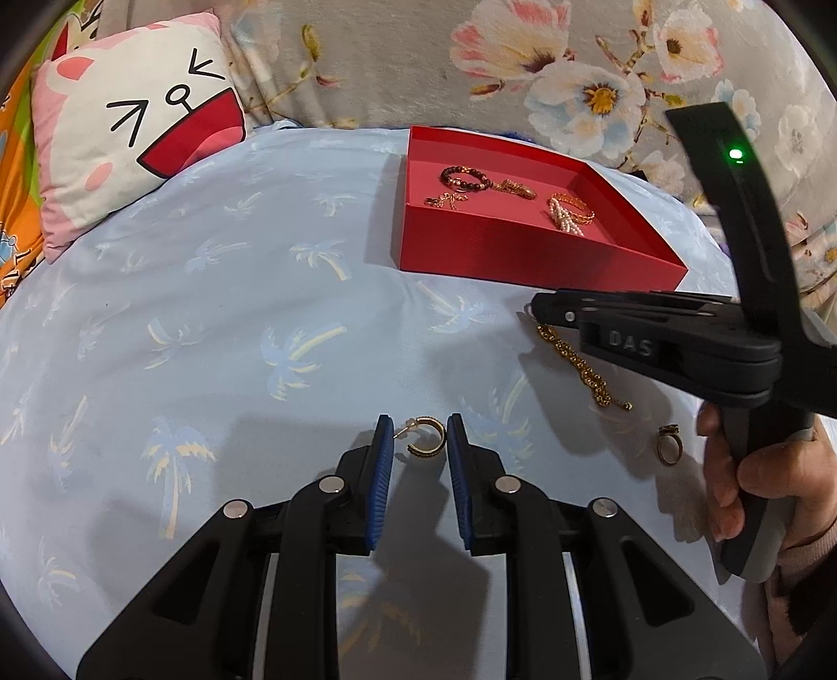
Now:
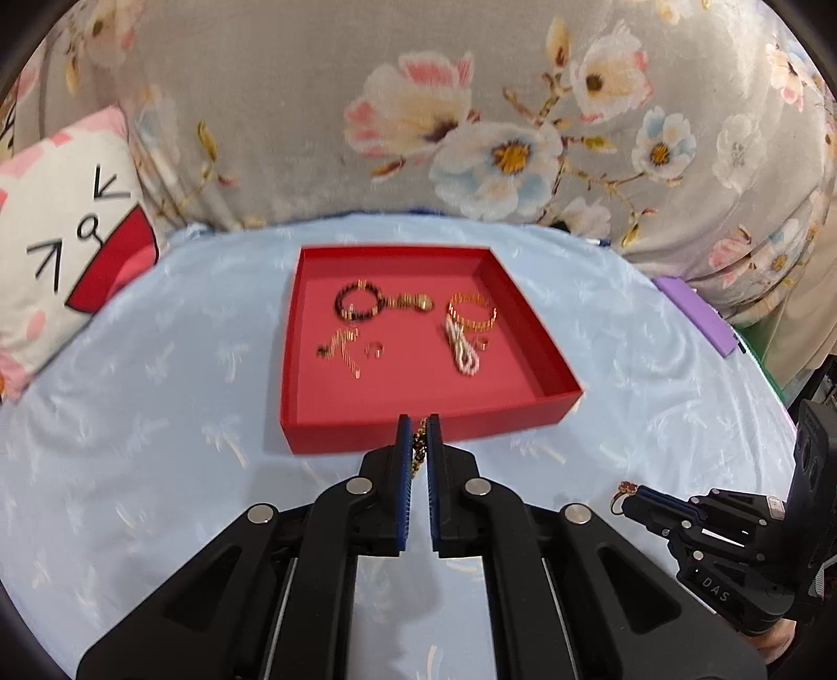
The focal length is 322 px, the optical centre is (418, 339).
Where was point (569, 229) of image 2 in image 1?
[647, 179]
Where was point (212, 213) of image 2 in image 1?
[303, 111]
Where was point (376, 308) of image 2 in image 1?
[483, 185]
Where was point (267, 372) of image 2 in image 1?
[373, 213]
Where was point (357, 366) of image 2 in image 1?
hidden
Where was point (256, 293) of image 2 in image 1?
[356, 165]
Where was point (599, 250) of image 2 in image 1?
[676, 201]
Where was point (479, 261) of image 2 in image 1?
[576, 173]
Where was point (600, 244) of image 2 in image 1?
[675, 198]
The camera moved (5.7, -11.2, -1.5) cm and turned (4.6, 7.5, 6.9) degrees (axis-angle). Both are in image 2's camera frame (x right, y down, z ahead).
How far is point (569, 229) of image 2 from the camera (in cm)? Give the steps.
Same point in image 1: (647, 179)
Lens distortion: too large to triangulate
Estimated depth ≈ 57.0 cm
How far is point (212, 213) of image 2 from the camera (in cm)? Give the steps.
Same point in image 1: (303, 111)
Lens distortion: too large to triangulate
Estimated depth ≈ 43.7 cm
